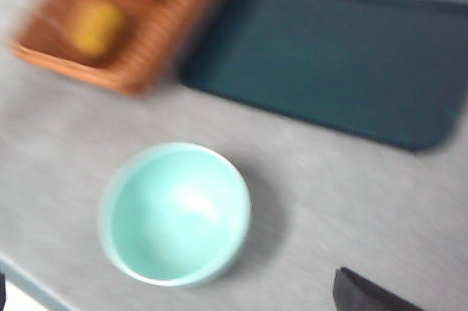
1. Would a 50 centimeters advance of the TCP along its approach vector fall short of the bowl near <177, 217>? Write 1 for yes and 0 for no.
0
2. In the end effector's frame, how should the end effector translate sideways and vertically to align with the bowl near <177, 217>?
right: 0.7 centimeters and down: 10.7 centimeters
